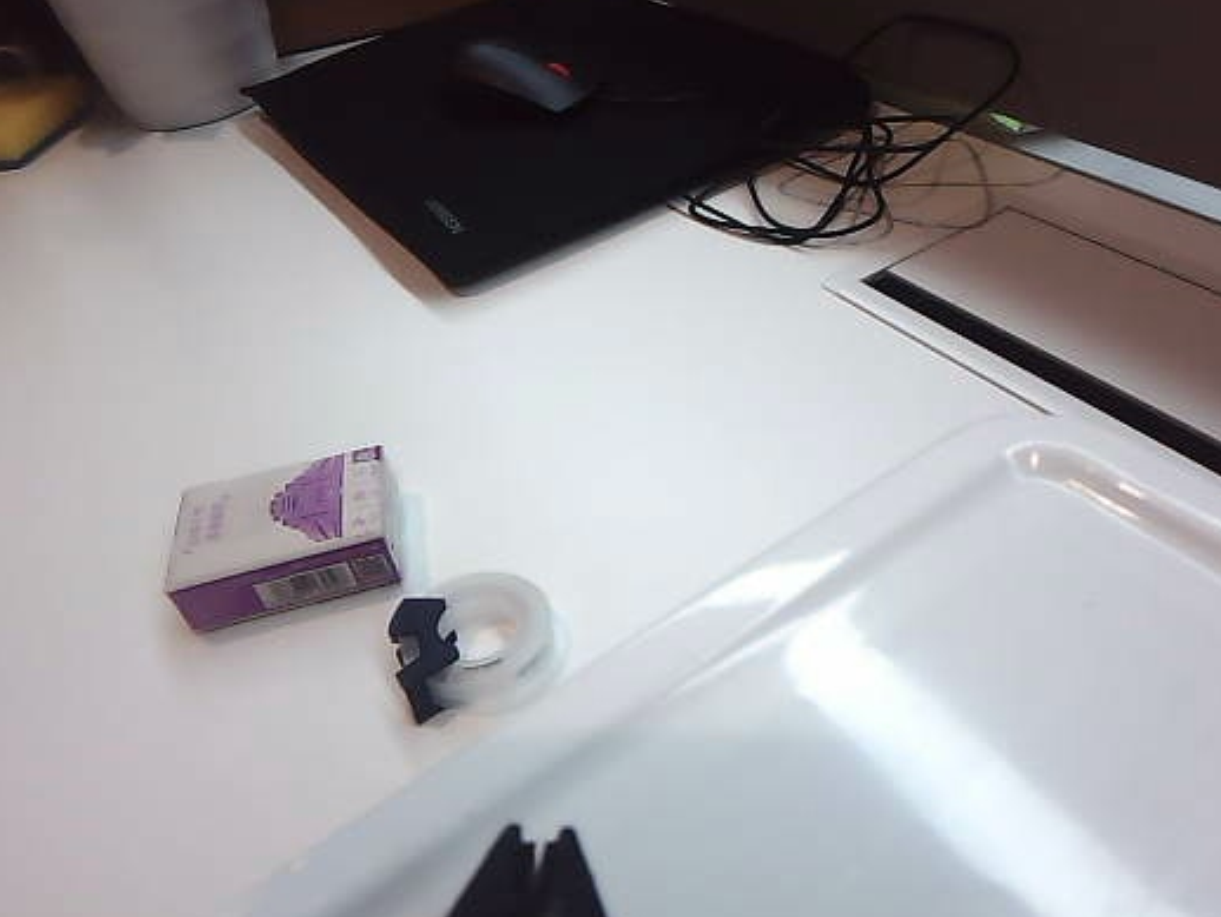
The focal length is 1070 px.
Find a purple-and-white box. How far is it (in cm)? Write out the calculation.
Position in the image: (291, 536)
Edge pixels: (167, 566), (393, 514)
Span in the image = √((393 − 167)² + (566 − 514)²) = 232 px
True span ≈ 7.7 cm
Distance = focal length × true span ÷ span in the image = 1070 × 7.7 ÷ 232 = 35.5 cm
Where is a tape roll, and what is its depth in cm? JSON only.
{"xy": [500, 623], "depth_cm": 34.0}
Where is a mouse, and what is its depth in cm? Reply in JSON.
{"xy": [500, 64], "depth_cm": 64.1}
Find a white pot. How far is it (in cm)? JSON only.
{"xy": [161, 5], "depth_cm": 73.1}
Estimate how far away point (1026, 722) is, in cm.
29.3
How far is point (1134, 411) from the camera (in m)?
0.382
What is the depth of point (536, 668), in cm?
33.5
